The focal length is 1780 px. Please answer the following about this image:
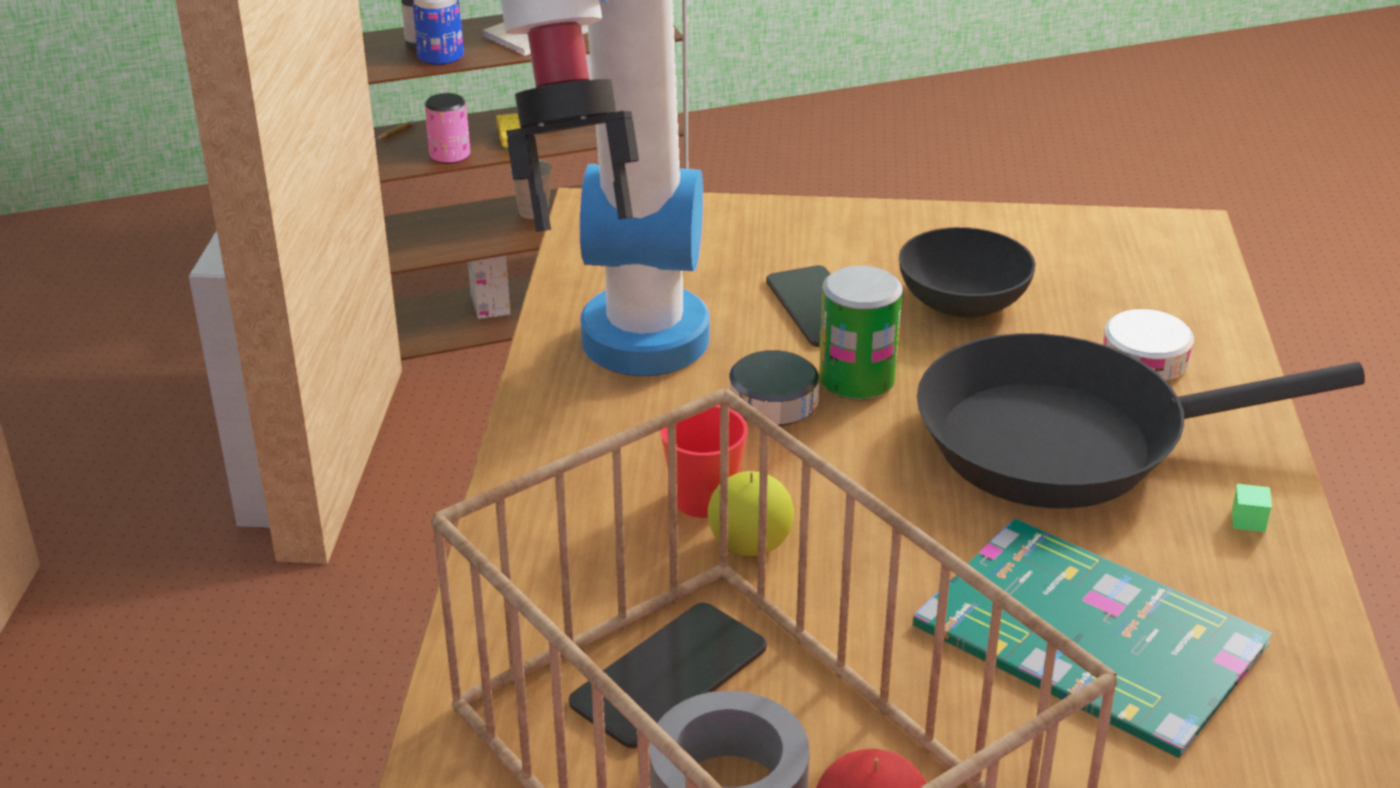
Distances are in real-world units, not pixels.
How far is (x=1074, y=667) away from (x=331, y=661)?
1604mm

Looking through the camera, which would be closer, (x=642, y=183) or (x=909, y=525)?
(x=909, y=525)

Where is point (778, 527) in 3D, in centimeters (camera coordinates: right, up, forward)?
(6.5, -11.1, 147.3)

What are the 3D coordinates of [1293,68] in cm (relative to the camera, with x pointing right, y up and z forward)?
(150.4, 82.5, 449.9)

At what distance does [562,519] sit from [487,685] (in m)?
0.135

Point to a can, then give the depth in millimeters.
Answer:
[1152, 340], 1717 millimeters

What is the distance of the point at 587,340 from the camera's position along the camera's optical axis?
1741mm

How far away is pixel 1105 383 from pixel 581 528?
1.726 feet

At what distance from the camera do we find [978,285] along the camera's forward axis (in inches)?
73.28

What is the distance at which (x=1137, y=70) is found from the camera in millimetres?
4492

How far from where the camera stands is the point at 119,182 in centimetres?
393.3

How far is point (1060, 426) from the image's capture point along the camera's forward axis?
1.653 metres

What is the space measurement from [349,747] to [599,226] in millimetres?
1207

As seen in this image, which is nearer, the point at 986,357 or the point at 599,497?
the point at 599,497

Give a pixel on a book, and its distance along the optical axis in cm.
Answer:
(1112, 621), 142.2 cm

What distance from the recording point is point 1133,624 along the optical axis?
1.419 m

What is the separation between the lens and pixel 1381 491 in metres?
3.063

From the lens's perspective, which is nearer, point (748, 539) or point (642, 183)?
point (748, 539)

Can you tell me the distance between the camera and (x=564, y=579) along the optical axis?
1.361 m
